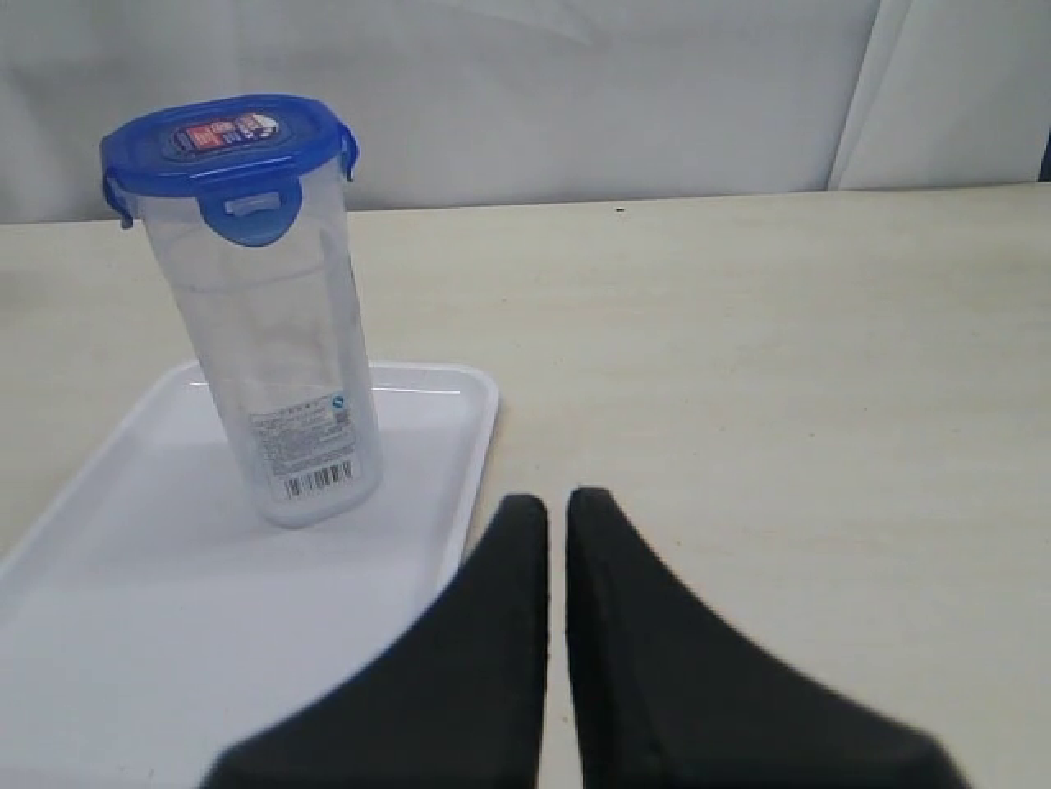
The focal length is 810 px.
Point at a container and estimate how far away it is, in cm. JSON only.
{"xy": [279, 364], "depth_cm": 33.0}
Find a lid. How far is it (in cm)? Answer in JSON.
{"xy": [225, 148], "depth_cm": 29.0}
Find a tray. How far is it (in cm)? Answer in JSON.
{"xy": [146, 592], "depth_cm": 35.4}
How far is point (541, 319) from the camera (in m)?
0.54
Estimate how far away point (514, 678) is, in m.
0.07
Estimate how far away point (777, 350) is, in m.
0.50
